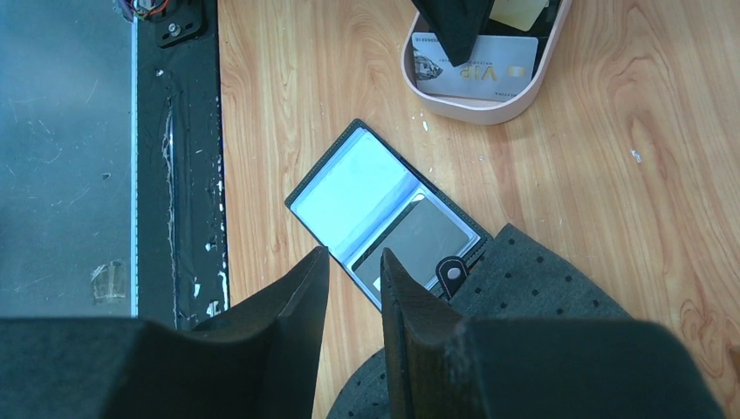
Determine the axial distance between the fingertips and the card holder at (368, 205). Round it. Approx. 0.12 m.
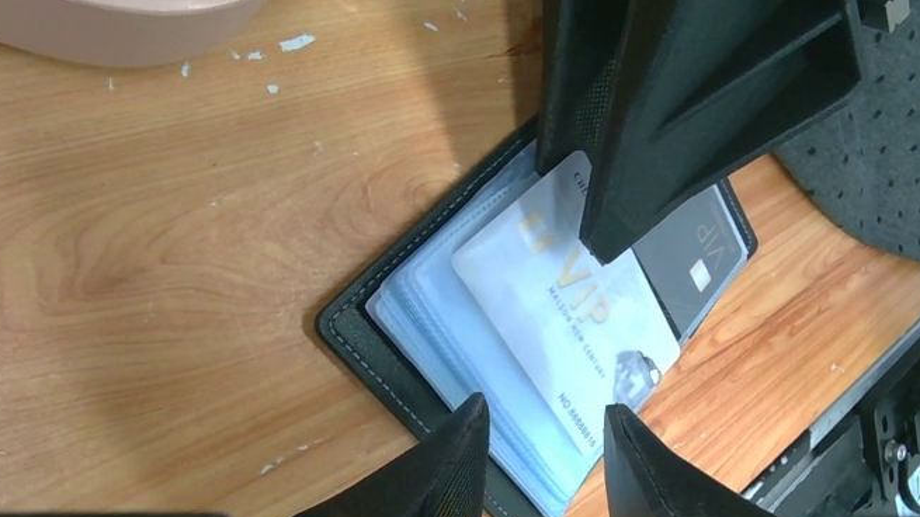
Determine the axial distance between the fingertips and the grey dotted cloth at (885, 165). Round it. Approx. 0.20 m.
